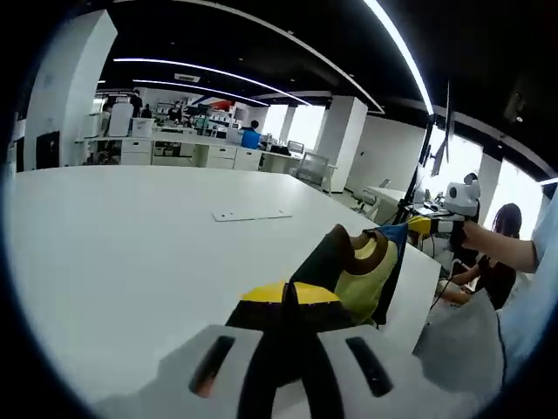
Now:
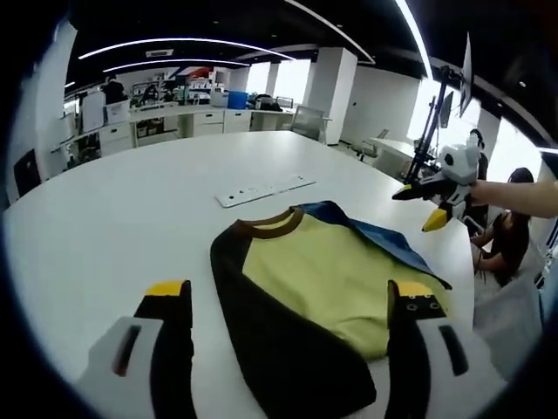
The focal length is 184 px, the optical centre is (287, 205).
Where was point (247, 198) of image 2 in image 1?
[234, 218]
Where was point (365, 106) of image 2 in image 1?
[372, 156]
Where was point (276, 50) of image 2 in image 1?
[294, 94]
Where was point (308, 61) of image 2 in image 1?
[322, 108]
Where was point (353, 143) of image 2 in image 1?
[355, 192]
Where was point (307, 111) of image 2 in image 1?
[314, 157]
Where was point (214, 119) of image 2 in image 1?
[226, 154]
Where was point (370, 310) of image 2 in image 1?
hidden
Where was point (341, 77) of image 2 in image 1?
[350, 126]
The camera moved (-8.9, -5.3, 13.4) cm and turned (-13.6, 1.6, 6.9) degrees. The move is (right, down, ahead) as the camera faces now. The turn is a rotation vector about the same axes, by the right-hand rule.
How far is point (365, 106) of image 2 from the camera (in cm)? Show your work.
Match in image 1: (372, 156)
Lens distortion: too large to triangulate
Depth by eye ≈ 404.7 cm
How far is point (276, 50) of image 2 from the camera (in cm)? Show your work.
Match in image 1: (294, 94)
Lens distortion: too large to triangulate
Depth by eye ≈ 398.9 cm
